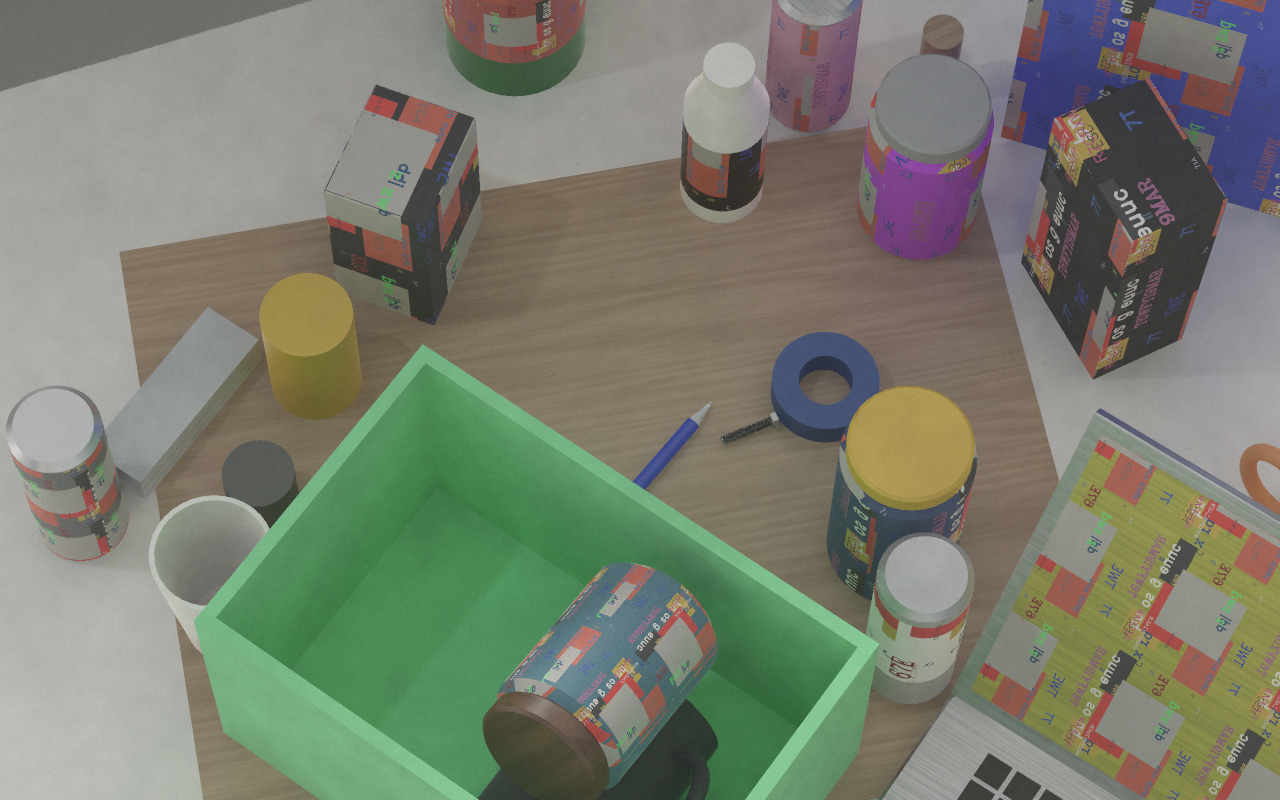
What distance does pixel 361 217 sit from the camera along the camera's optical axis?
81.20 inches

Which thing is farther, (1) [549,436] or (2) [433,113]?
(2) [433,113]

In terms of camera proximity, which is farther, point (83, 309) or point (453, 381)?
point (83, 309)

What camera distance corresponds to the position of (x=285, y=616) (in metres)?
1.995

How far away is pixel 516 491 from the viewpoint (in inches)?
79.87

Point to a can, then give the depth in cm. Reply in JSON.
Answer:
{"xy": [919, 616], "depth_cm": 193.7}

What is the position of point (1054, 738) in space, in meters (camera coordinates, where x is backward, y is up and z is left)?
(-2.025, -0.191, -0.233)

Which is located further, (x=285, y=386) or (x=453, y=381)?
(x=285, y=386)

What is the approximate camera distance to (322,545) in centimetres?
198.0

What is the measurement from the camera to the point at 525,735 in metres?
1.866

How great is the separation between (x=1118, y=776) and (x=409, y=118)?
55.1 cm

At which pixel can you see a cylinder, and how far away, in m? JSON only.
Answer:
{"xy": [311, 345], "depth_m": 2.055}

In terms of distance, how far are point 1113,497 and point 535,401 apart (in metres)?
0.373

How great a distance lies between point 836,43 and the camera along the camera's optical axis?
2.121m

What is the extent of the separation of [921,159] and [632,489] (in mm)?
287

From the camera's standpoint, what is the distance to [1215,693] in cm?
196.6

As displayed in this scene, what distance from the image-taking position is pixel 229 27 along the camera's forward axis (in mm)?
2245

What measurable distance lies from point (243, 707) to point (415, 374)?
0.206m

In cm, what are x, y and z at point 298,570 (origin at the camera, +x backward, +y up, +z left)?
(-196.8, -9.3, 18.7)
